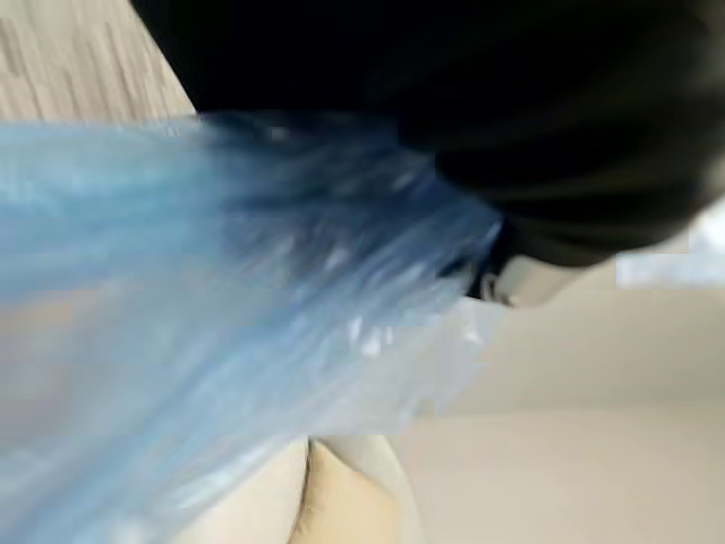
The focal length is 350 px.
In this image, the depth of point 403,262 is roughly 11 cm.
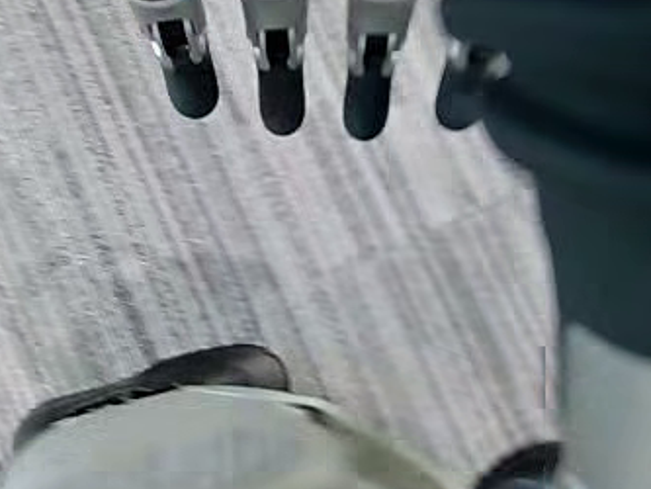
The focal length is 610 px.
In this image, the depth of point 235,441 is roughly 21 cm.
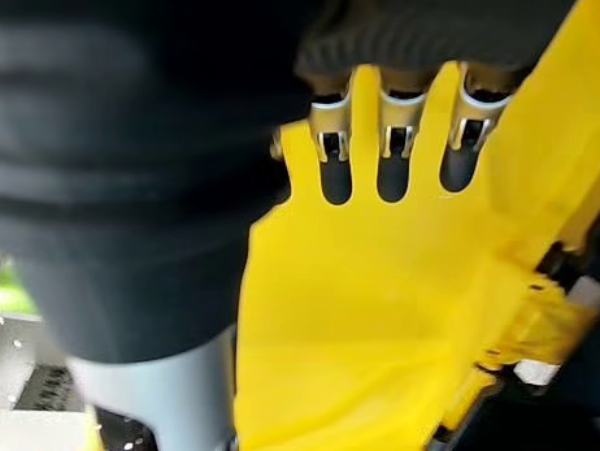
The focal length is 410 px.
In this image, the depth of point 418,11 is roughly 7 cm.
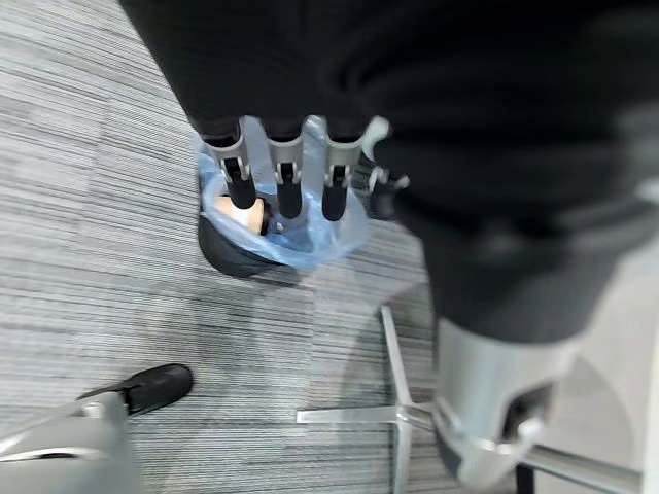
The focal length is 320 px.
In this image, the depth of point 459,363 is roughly 7 cm.
